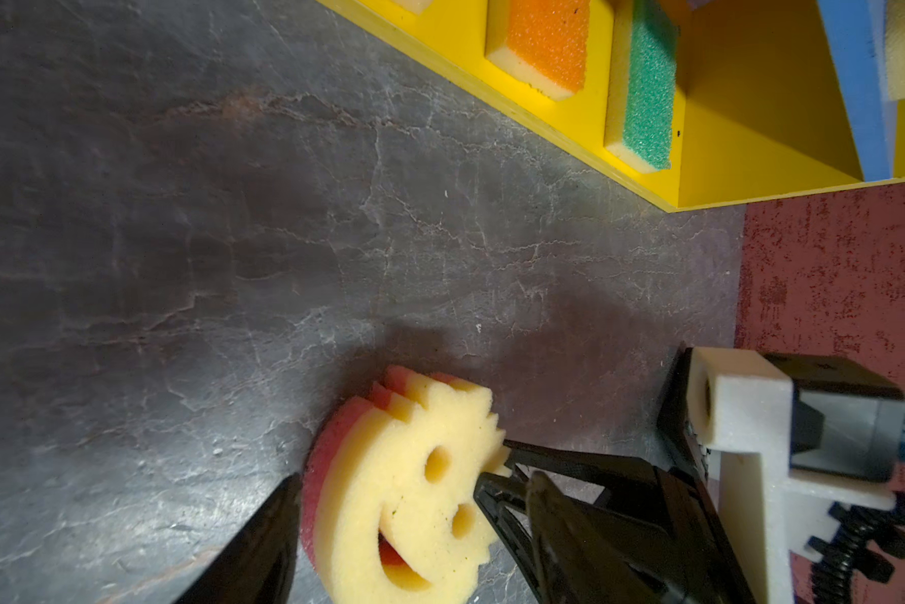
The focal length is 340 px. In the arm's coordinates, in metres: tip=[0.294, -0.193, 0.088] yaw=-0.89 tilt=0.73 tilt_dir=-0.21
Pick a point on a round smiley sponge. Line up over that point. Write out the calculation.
Round smiley sponge: pixel (396, 533)
Going straight down, the gripper lands at: (312, 410)
Error right in the picture: about 0.021 m
Error up in the picture: about -0.042 m
Picture right, in the arm's axes = (cos(yaw), sin(yaw)) = (cos(-0.89), sin(-0.89)) = (0.629, -0.777)
Picture up, in the arm's axes = (-sin(yaw), cos(yaw)) = (0.777, 0.629)
Move = error right * picture right + error up * picture up = 0.021 * (0.629, -0.777) + (-0.042) * (0.777, 0.629) = (-0.019, -0.043) m
Target = tip + move = (0.294, -0.193) + (-0.019, -0.043) = (0.275, -0.236) m
Distance to move = sqrt((-0.019)^2 + (-0.043)^2) = 0.047 m
Lined up already (within 0.02 m)? 0.047 >= 0.02, so no
